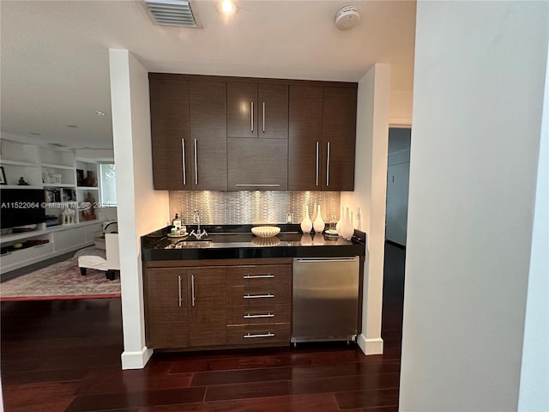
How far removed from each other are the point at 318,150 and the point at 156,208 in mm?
1675

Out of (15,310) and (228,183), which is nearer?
(228,183)

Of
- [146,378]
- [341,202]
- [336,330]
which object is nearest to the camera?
[146,378]

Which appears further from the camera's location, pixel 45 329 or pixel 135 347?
pixel 45 329

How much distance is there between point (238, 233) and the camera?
2.71m

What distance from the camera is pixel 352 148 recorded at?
240cm

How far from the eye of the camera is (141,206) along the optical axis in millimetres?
2018

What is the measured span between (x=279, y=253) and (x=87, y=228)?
20.0 feet

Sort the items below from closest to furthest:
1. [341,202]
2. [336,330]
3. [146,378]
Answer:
[146,378] < [336,330] < [341,202]

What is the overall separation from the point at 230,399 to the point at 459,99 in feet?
6.88

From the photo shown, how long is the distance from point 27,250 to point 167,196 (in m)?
4.00

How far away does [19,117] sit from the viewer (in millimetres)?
3412

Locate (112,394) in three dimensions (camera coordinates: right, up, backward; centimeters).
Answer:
(-114, -133, -171)

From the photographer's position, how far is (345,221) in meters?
2.41

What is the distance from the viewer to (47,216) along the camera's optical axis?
507cm

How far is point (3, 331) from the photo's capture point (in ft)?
8.07

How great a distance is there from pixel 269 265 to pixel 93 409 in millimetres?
1506

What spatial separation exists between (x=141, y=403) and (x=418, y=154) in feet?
7.37

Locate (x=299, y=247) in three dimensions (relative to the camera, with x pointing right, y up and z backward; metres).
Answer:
(0.22, -0.36, -2.12)

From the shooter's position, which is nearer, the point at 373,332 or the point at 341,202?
the point at 373,332

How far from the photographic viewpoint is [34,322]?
8.70 feet

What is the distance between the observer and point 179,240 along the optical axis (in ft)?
7.69

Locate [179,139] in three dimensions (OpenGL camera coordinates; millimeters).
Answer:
(-888, 622, -2266)
